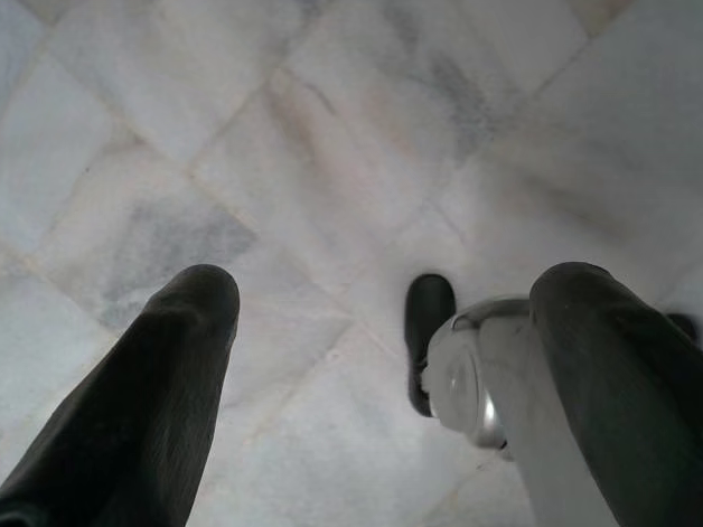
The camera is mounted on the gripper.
[request] Report the depth value at point (329, 441). (in mm) Tell me briefly.
[reply] About 622 mm from the camera.
[request] Point (331, 248) — depth (mm)? Tell me briefly.
[reply] Roughly 609 mm.
[request] What's the camera's distance to point (503, 248) (mm)? Answer in a sentence.
[reply] It's roughly 598 mm from the lens.
